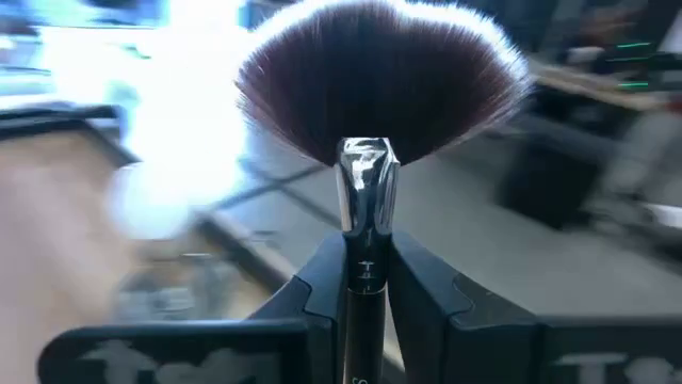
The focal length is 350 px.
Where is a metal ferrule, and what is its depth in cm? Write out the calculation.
Location: (368, 164)
Opposite edges: (368, 138), (368, 293)
Apparent size = 293 − 138 = 155 px
True size ≈ 4.2 cm
Distance from the camera = focal length × true size ÷ apparent size = 350 × 4.2 ÷ 155 = 9.5 cm
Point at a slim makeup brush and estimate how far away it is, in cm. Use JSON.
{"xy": [375, 79], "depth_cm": 9.9}
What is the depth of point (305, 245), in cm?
168.4
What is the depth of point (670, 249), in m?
2.26
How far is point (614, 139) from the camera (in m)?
2.24
